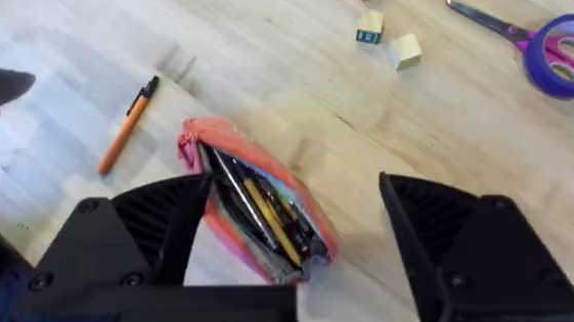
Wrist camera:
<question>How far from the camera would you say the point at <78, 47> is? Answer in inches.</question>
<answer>20.6 in.</answer>
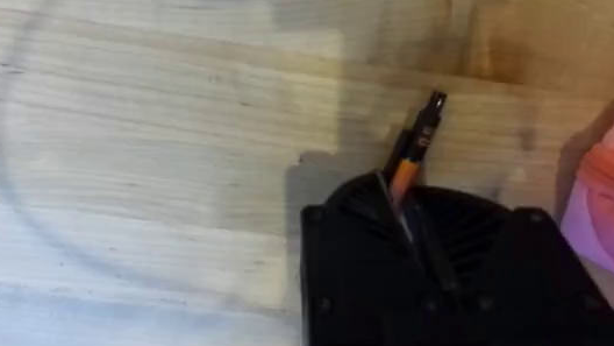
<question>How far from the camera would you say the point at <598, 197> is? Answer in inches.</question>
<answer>7.4 in.</answer>
